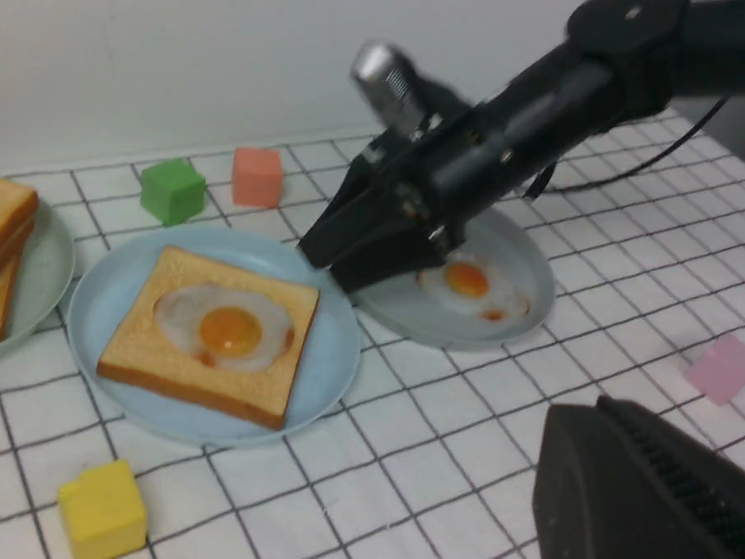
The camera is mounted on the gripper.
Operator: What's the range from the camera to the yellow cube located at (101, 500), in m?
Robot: That's 0.361m.
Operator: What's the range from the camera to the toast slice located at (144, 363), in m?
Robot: That's 0.447m.
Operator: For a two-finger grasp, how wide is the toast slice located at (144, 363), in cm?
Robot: About 11.4cm, judging by the image.
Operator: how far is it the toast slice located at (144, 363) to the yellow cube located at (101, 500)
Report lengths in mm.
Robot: About 102mm, straight-line.
